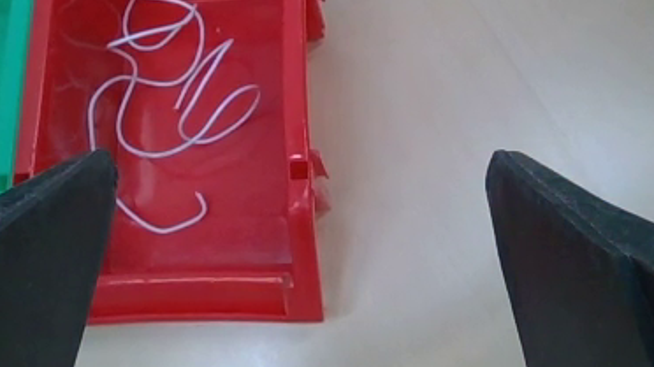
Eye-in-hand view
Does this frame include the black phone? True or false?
false

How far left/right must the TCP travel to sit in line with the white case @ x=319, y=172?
not in the image

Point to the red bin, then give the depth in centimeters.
x=269, y=283, 28.3cm

